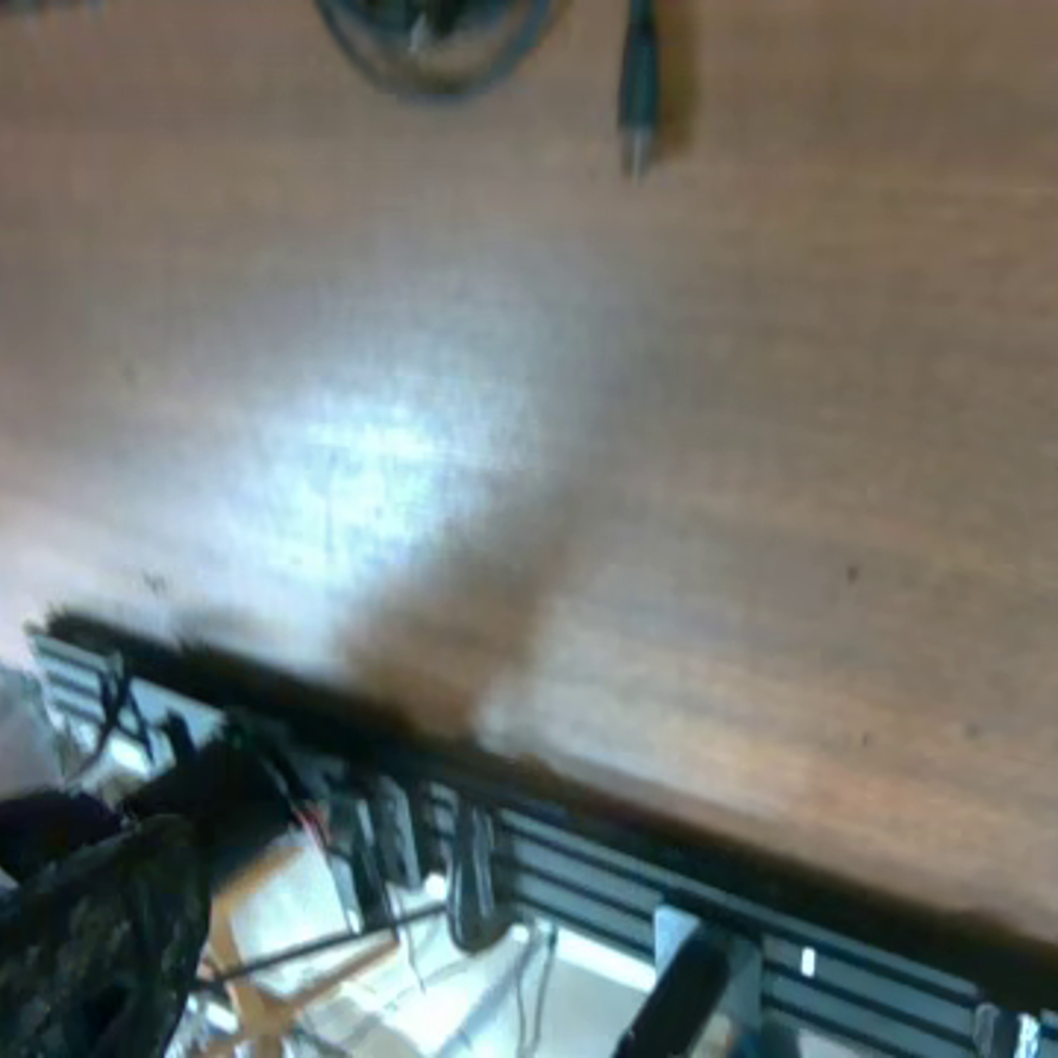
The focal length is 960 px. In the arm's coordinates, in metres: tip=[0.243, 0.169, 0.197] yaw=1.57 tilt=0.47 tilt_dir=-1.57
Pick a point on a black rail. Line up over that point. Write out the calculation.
Black rail: pixel (618, 853)
Going straight down, the gripper lands at: (1012, 376)
Offset right in the picture ≈ -0.123 m
Offset up in the picture ≈ -0.213 m
Picture right, in the arm's axes = (cos(yaw), sin(yaw)) = (cos(1.57), sin(1.57)) = (0.001, 1.000)
Picture up, in the arm's axes = (-sin(yaw), cos(yaw)) = (-1.000, 0.001)
Move = offset right * picture right + offset up * picture up = -0.123 * (0.001, 1.000) + (-0.213) * (-1.000, 0.001) = (0.213, -0.123) m
Target = tip + move = (0.243, 0.169) + (0.213, -0.123) = (0.456, 0.046) m
Length of the move = sqrt(0.213^2 + (-0.123)^2) = 0.246 m
Lined up before moving (within 0.02 m)? 0.246 >= 0.02, so no
